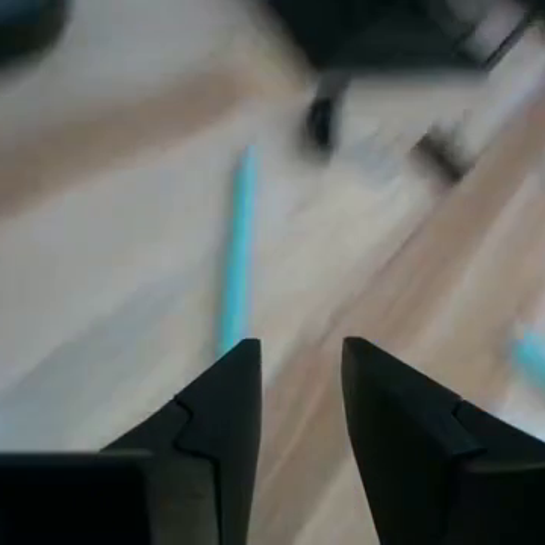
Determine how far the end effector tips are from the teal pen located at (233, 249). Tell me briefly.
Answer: The gap is 3 inches.
